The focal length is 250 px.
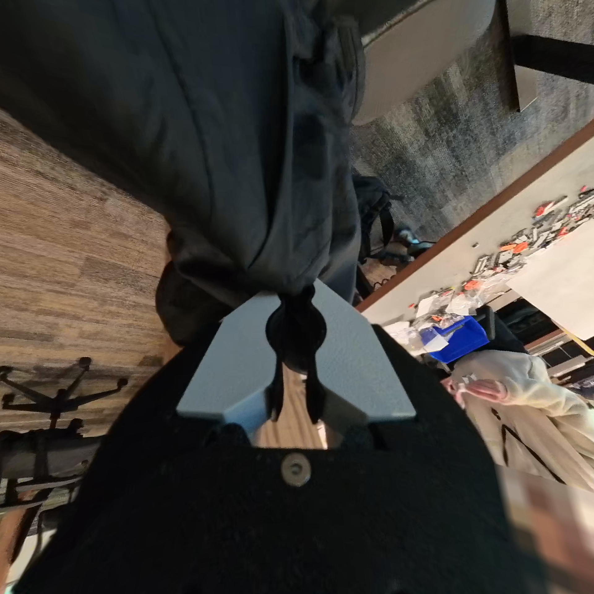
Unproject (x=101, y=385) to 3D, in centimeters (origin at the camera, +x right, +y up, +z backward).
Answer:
(-153.0, -69.0, -194.6)

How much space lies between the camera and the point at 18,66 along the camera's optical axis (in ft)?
0.201

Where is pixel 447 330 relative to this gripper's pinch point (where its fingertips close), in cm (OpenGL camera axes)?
(59.1, -14.6, -82.7)

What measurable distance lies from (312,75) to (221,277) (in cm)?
11.9

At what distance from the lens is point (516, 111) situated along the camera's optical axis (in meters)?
1.201

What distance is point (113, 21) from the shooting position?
0.068 metres

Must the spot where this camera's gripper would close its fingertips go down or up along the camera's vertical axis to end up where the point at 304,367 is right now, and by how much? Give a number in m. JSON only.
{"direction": "down", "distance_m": 0.053}

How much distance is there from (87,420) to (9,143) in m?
2.374

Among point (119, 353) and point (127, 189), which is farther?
point (119, 353)

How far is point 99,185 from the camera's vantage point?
0.919 m

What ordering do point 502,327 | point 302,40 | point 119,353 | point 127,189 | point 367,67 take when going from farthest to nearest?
point 119,353
point 502,327
point 367,67
point 302,40
point 127,189

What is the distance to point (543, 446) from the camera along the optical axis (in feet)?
2.991

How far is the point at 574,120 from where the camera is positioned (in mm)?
1341

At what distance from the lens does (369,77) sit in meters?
0.504

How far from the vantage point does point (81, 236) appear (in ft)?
3.414

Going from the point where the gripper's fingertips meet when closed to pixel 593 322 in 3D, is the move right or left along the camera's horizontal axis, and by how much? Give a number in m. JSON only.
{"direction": "right", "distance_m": 0.944}

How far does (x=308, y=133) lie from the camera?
0.122m

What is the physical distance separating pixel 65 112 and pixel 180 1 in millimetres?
54

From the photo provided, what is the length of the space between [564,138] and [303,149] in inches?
85.40

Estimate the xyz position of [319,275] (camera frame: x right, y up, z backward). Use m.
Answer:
(0.012, 0.012, -0.134)

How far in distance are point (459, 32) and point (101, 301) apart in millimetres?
1668

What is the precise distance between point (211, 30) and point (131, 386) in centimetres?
253.5

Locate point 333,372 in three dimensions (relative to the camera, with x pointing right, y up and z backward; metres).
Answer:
(0.011, -0.023, -0.075)

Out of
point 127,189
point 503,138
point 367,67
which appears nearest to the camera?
point 127,189

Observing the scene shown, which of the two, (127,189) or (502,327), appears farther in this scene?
(502,327)

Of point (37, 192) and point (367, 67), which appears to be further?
point (37, 192)

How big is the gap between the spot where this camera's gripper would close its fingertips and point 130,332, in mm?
1798
